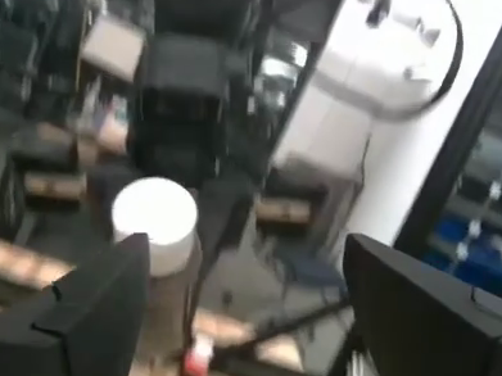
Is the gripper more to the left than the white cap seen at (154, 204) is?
no
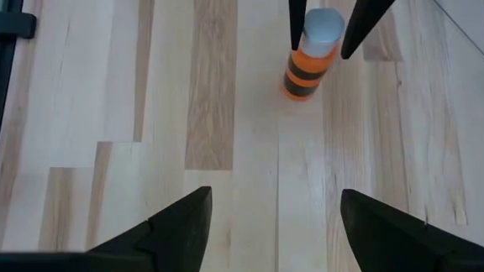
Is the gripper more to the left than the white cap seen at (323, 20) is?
yes
